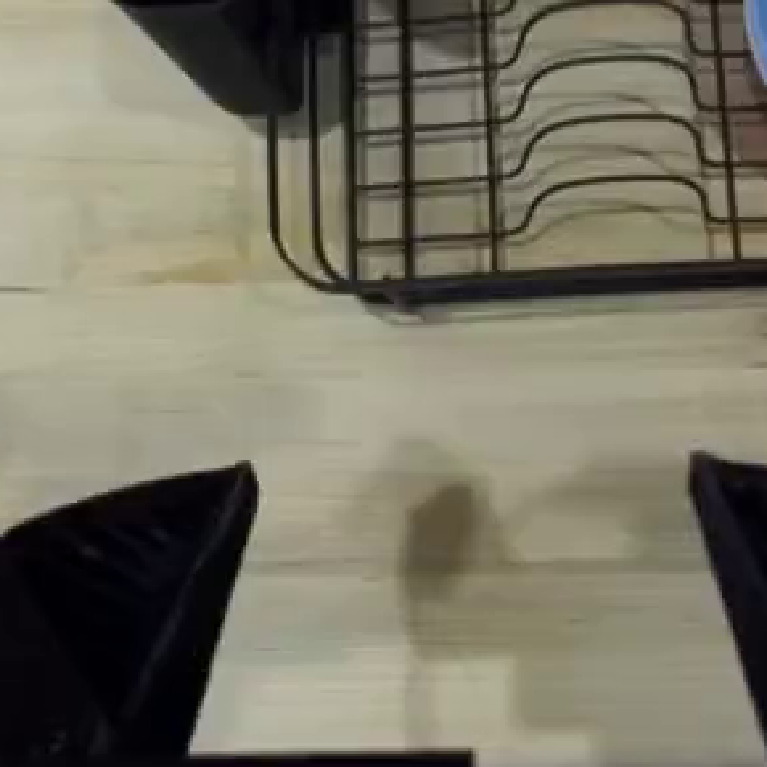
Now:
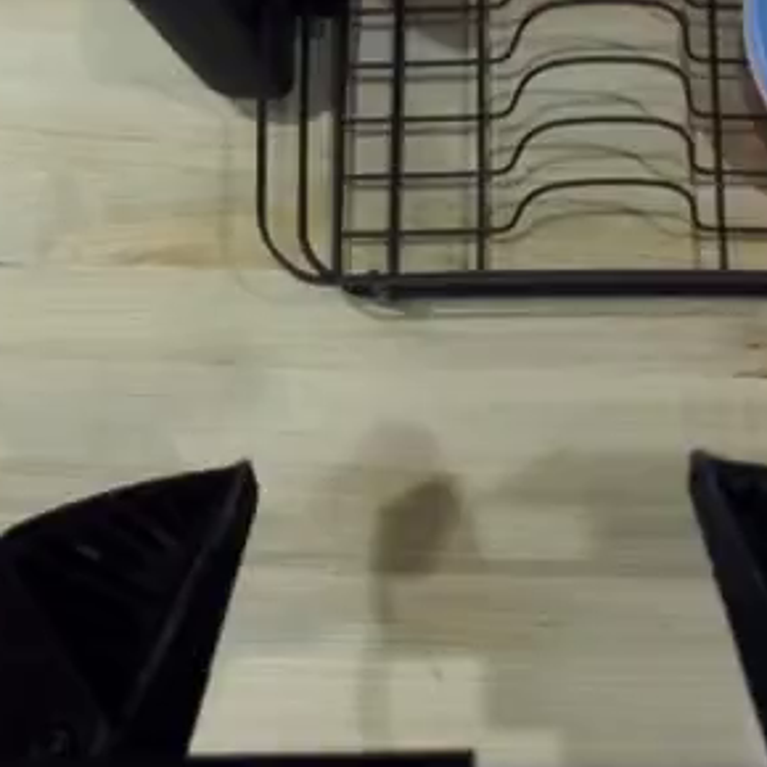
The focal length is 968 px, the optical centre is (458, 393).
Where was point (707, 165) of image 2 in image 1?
[716, 158]
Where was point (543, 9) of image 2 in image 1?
[545, 13]
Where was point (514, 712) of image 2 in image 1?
[548, 712]
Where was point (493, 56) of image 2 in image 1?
[498, 62]
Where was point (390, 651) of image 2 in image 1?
[424, 653]
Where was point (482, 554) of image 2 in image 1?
[512, 554]
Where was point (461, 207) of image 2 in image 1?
[474, 212]
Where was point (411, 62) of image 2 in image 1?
[418, 72]
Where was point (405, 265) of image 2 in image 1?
[421, 271]
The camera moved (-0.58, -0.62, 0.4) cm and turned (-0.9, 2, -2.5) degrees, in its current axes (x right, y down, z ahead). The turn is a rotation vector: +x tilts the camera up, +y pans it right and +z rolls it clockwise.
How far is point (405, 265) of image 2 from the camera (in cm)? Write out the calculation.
Same point in image 1: (421, 271)
Lens distortion: small
Corrected for the turn = (421, 271) rotated by (0.9, -2, 2.5) degrees = (393, 253)
Parallax in x = 393 - 405 = -12 px
Pixels from centre = 393 - 458 = -65 px
Depth = (focal length * move right - pixels from centre * move ahead) / parallax = (968 * (-0.58) - (-65) * 0.4) / (-12) = (-561.44 - (-26)) / (-12) = -535.44 / (-12) = 44.6 cm
